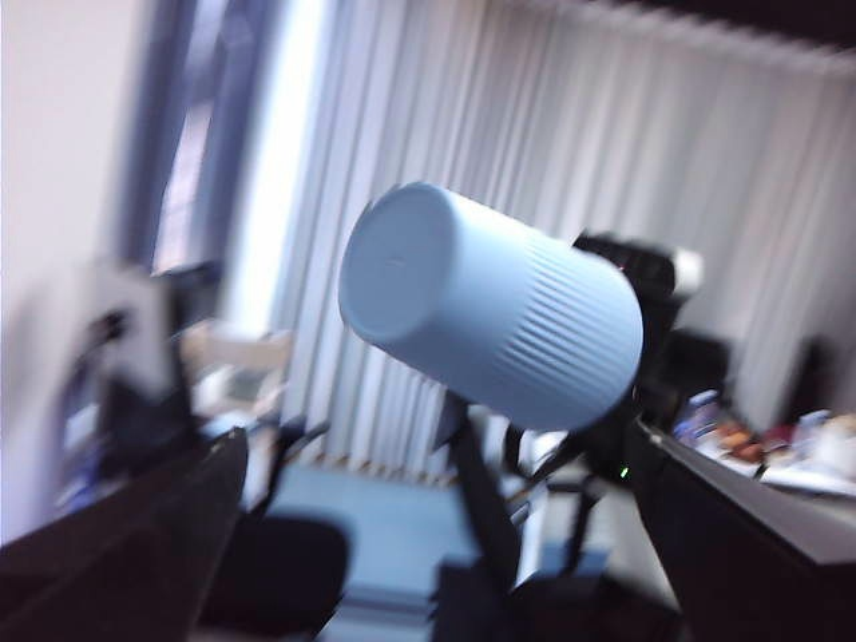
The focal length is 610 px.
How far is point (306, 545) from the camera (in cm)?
205.9
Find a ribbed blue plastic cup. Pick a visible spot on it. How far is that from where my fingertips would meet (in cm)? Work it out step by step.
Where the fingertips would meet: pixel (437, 444), depth ≈ 13.3 cm
Ribbed blue plastic cup: pixel (518, 320), depth ≈ 23.3 cm
Forward = object depth - fingertip depth = 23.3 - 13.3 = 10.0 cm
Right of the fingertips ≈ 3.1 cm
Down from the fingertips ≈ -2.8 cm
Total distance = √(forward² + right² + down²) = √(10.0² + 3.1² + (-2.8)²) = 10.8 cm
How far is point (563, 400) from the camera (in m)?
0.246
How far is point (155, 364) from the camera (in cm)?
132.4
